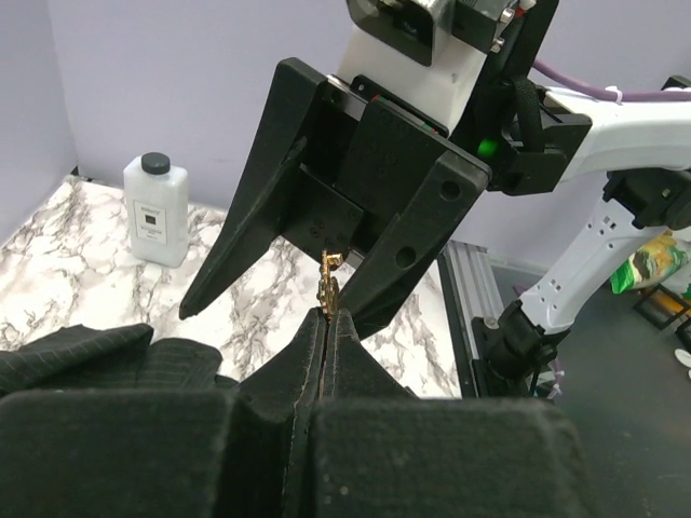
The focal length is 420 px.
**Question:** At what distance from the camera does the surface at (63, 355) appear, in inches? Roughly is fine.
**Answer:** approx. 18 inches

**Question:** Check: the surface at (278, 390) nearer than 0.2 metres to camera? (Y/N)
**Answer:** Y

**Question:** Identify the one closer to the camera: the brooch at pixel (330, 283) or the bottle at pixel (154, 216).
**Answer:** the brooch

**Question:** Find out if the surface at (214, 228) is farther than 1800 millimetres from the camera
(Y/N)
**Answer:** N

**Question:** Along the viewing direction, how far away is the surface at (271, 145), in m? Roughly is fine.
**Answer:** approx. 0.19 metres

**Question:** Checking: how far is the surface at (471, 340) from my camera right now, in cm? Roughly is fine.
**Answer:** approx. 73 centimetres

